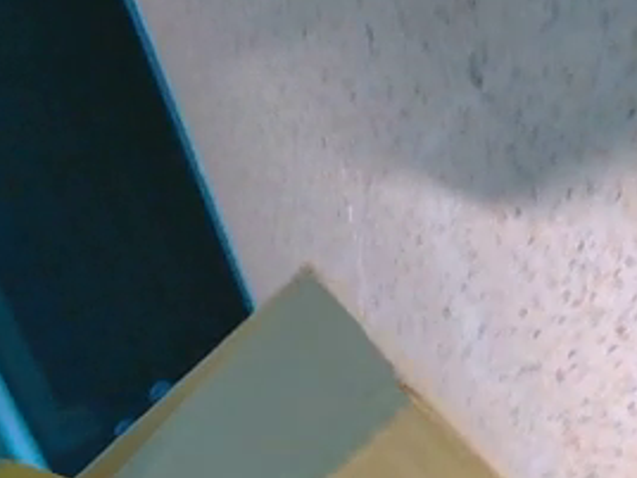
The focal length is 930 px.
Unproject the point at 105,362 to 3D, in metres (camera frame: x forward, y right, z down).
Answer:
(0.784, -0.175, 0.103)

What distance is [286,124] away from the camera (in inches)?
17.29

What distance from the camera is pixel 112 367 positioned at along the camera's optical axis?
2.583 feet

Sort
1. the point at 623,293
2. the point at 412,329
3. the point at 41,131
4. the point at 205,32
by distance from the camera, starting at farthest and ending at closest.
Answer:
1. the point at 41,131
2. the point at 205,32
3. the point at 412,329
4. the point at 623,293

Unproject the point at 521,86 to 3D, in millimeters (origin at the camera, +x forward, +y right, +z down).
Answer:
(231, 51, -38)

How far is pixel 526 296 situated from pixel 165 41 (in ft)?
1.338

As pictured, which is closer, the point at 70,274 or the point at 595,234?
the point at 595,234

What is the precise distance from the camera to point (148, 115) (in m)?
0.770

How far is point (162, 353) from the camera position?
2.617 feet

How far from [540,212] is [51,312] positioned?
0.591 m

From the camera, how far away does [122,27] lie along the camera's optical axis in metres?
0.755

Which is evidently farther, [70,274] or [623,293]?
[70,274]

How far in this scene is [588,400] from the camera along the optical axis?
26.3 cm

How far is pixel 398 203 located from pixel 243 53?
0.507ft

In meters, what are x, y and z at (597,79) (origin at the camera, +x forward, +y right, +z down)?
(0.199, 0.061, -0.034)

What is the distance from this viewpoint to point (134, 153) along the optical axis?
0.771 m

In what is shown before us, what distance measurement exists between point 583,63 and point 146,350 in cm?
63.9

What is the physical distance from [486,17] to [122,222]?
577 mm

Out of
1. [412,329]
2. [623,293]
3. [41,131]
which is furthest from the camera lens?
[41,131]

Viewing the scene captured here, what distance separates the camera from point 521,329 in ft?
0.940

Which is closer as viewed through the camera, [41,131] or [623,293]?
[623,293]

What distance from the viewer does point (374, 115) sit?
33.0cm

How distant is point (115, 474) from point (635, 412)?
13.9 centimetres
